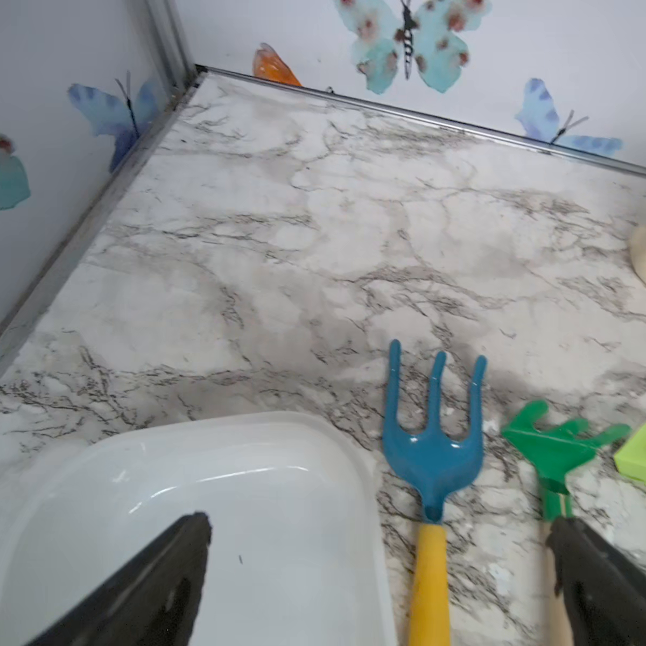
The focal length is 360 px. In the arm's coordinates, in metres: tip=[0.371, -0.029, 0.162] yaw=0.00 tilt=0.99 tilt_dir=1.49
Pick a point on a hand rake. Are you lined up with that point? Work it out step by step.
Hand rake: pixel (439, 463)
Going straight down, the gripper lands at: (347, 543)
Error right in the picture ≈ 0.059 m
Error up in the picture ≈ 0.044 m
Picture right, in the arm's axes = (cos(yaw), sin(yaw)) = (cos(0.00), sin(0.00)) = (1.000, 0.000)
Picture up, in the arm's axes = (-sin(yaw), cos(yaw)) = (0.000, 1.000)
Move = error right × picture right + error up × picture up = 0.059 × (1.000, 0.000) + 0.044 × (0.000, 1.000) = (0.059, 0.044) m
New position = tip + move = (0.371, -0.029) + (0.059, 0.044) = (0.430, 0.015) m
Length of the move = √(0.059² + 0.044²) = 0.074 m
Lined up (within 0.02 m)? 0.074 ≥ 0.02, so no
